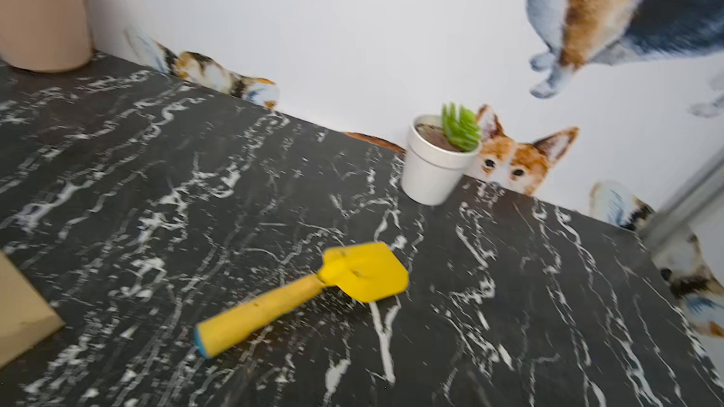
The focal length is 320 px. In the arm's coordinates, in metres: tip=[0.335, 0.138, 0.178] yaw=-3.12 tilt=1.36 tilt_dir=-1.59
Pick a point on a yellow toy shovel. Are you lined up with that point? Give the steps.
Yellow toy shovel: at (307, 292)
Where the gripper would land if lowered vertically: below the picture
Offset right in the picture ≈ -0.019 m
Offset up in the picture ≈ 0.122 m
Picture right, in the arm's axes = (cos(yaw), sin(yaw)) = (cos(-3.12), sin(-3.12)) = (-1.000, -0.022)
Picture up, in the arm's axes = (-sin(yaw), cos(yaw)) = (0.022, -1.000)
Move = offset right · picture right + offset up · picture up = -0.019 · (-1.000, -0.022) + 0.122 · (0.022, -1.000) = (0.022, -0.122) m
Goal = tip + move = (0.335, 0.138) + (0.022, -0.122) = (0.357, 0.016) m
Distance to move = √(0.022² + (-0.122)²) = 0.124 m
Lined up (within 0.02 m)? 0.124 ≥ 0.02, so no
